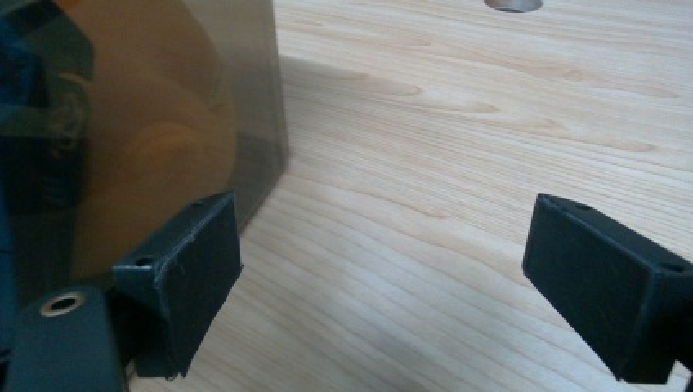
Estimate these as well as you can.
Query: Range to the box wall located at (139,123)? Measure in cm. No need to be exact.
Result: 11
Query: In this photo, does the spot at pixel (667,221) lie less than 38 centimetres from the point the shot was taken from? Yes or no?
Result: yes
Query: For the spot at pixel (324,263) and the spot at pixel (62,31), how much farther from the camera is the first? Measure in cm. No need to be exact.
Result: 7
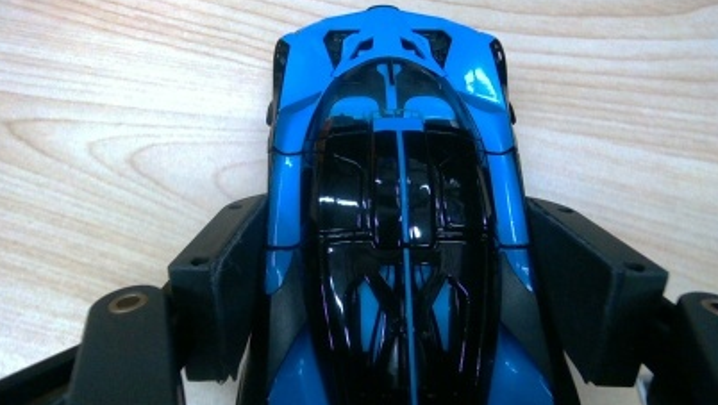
Query: Range to the blue toy car located at (397,170)? Measure in cm. No need to be exact.
Result: 8
Query: In this photo, does the spot at pixel (133,309) lie less than 3 centimetres from the point the shot was taken from? Yes or no?
Result: no
Query: For the spot at pixel (234,57) and the spot at pixel (561,222), how much farther from the camera is the first? Measure in cm. No need to be exact.
Result: 6
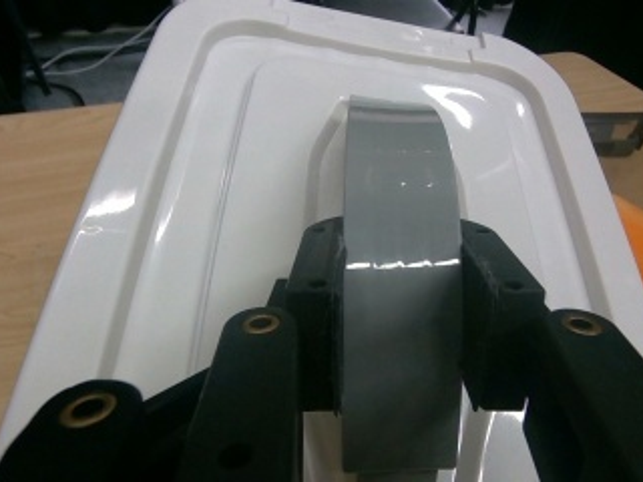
Query: Range to the grey strap handle located at (398,201)? Measure in cm. No need to be exact.
Result: 10
Query: In this photo, does the spot at pixel (161,434) lie less than 3 centimetres from the point the shot was taken from? Yes or no?
Result: no
